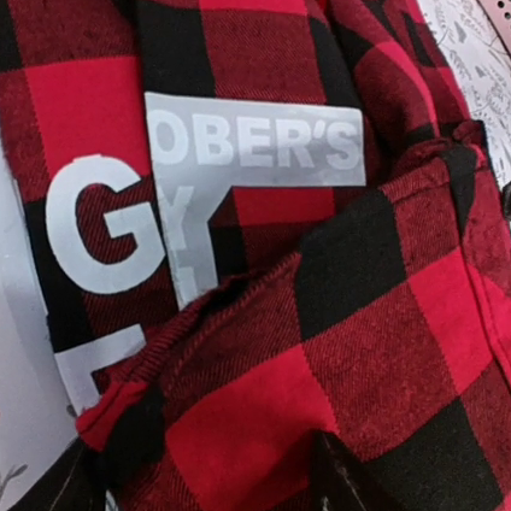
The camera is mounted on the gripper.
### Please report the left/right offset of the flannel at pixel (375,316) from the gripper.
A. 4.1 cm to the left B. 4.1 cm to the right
B.

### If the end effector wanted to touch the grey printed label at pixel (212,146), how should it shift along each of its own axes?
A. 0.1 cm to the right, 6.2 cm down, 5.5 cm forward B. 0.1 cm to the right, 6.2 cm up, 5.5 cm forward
B.

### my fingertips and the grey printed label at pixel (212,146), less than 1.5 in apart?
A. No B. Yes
A.

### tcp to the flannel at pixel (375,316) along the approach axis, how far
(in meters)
0.015 m

